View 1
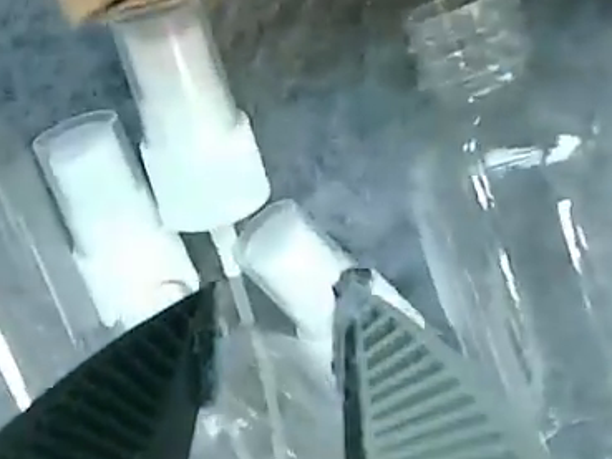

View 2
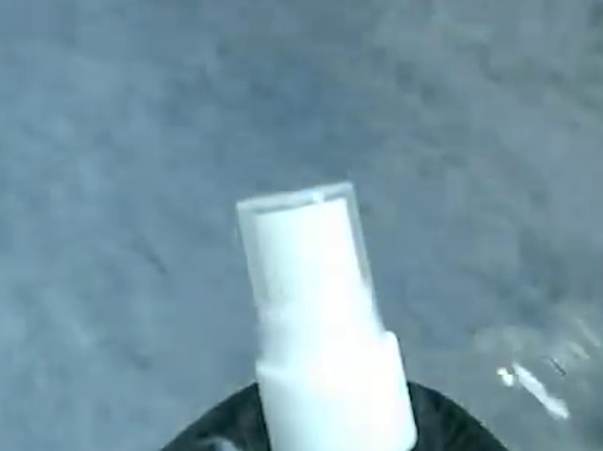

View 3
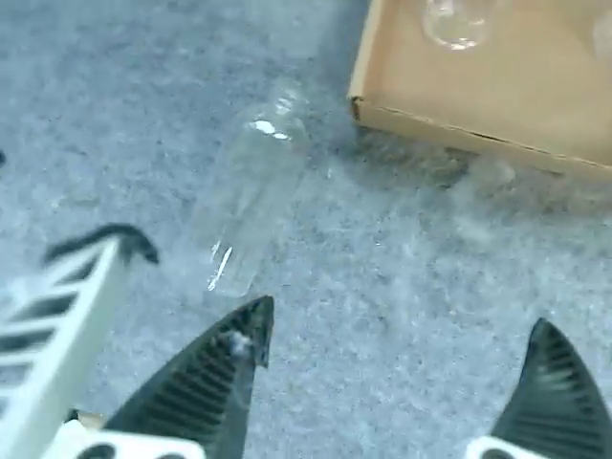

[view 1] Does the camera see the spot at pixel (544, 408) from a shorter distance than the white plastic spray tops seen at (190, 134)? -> no
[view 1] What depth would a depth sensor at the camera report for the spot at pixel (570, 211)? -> 16.3cm
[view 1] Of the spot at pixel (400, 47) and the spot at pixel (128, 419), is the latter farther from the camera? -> no
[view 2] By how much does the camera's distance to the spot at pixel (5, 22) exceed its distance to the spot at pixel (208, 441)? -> 15.5cm
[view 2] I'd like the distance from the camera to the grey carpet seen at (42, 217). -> 24.7cm
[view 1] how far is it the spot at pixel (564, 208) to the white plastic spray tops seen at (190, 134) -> 8.1cm
